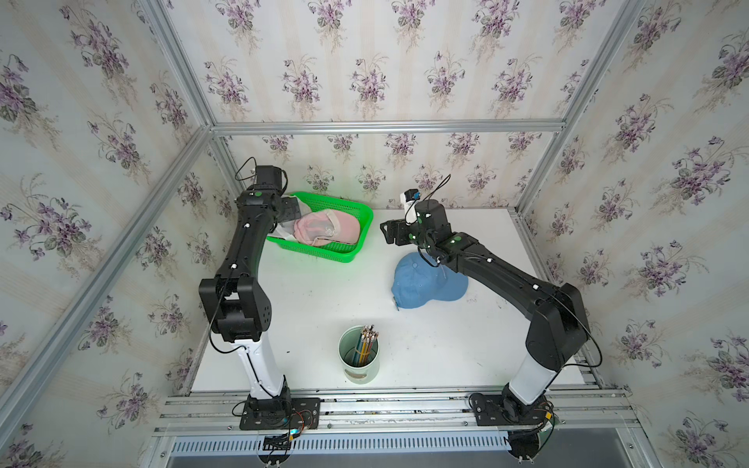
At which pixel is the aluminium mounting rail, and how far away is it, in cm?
(391, 411), 75.8 cm
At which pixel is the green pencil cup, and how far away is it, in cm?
(366, 374), 78.7 cm
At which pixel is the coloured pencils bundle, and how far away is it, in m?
(369, 335), 0.699 m
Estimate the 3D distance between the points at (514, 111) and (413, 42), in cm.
41.0
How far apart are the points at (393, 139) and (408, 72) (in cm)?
22.6
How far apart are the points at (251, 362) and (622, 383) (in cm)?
96.7
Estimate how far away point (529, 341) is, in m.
0.49
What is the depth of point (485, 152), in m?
1.08
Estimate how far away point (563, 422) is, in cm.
73.0
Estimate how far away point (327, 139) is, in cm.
103.3
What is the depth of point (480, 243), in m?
0.61
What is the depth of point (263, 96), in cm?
90.5
